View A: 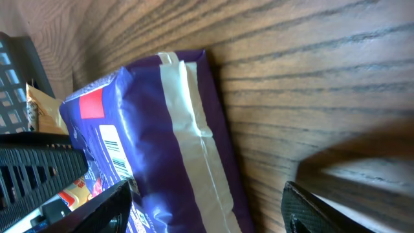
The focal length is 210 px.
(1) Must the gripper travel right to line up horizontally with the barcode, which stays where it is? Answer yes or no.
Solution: No.
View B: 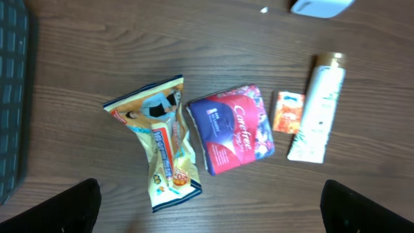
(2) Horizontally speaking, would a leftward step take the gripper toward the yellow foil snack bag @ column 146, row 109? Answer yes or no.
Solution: Yes.
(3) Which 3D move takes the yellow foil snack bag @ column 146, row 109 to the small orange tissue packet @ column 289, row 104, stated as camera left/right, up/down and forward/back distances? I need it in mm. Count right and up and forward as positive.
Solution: (243, 12, 64)
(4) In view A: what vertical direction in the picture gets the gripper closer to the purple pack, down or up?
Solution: up
